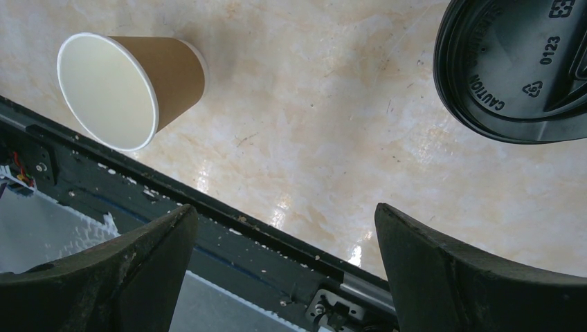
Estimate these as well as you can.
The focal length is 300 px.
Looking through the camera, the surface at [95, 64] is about 209mm away.
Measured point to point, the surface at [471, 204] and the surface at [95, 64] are 320mm apart.
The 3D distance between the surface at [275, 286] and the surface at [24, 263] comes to 577mm.
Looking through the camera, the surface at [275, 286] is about 397mm away.
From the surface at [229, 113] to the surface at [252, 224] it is 143mm.
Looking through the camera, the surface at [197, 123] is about 318mm away.
